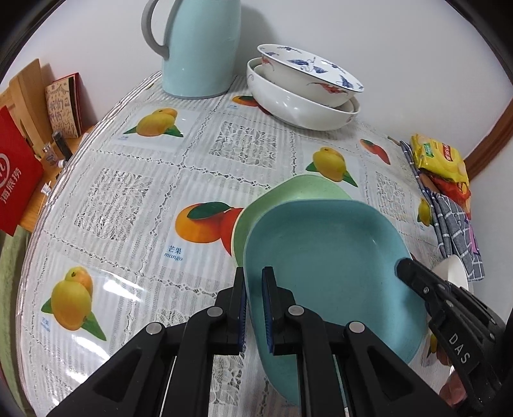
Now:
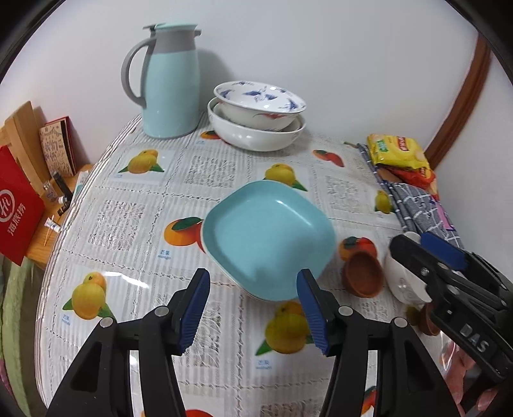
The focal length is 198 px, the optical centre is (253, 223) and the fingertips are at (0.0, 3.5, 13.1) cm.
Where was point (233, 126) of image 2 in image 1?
[280, 91]
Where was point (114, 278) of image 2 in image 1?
[103, 279]
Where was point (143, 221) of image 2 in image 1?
[147, 201]
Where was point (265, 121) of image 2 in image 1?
[319, 93]
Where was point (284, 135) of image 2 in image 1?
[339, 115]
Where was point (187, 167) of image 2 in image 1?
[214, 134]
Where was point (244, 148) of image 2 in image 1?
[286, 122]
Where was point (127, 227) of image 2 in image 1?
[126, 207]
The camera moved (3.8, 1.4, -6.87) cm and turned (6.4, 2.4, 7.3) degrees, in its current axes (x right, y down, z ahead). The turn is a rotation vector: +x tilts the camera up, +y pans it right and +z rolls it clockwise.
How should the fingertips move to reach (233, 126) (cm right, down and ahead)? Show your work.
Same point in image 1: (280, 91)
Lens distortion: too large to triangulate
Estimated depth ~ 28.9 cm
Right of the camera ~ -3.2 cm
Down from the camera ~ -15.5 cm
Offset = (right, down, depth) - fingertips = (-3.2, -15.5, 28.9) - (0.0, 3.5, 13.1) = (-3.2, -19.0, 15.8) cm
Between the fingers? no
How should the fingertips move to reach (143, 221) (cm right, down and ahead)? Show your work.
Same point in image 1: (147, 201)
Lens distortion: noticeable, but triangulation still works here
With the camera's turn undone = (147, 201) rotated by (-6.4, -2.4, -7.3) degrees = (136, 237)
Parallax in y = 237 - 221 = 16 px
Pixels from centre = 237 - 223 = 14 px
Depth = (focal length * move down - pixels from centre * move ahead) / parallax = (198 * 1.4 - 14 * (-6.87)) / 16 = (277.2 - (-96.18)) / 16 = 373.38 / 16 = 23.3 cm
Right of the camera ~ -14.6 cm
Down from the camera ~ -0.2 cm
Offset = (right, down, depth) - fingertips = (-14.6, -0.2, 23.3) - (0.0, 3.5, 13.1) = (-14.6, -3.7, 10.2) cm
Between the fingers? no
